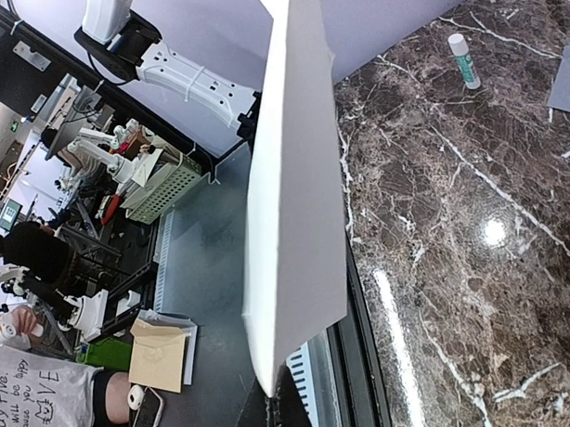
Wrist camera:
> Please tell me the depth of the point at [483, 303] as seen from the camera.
about 10.8 inches
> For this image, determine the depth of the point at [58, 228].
about 104.0 inches
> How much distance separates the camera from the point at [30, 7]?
about 16.5 inches
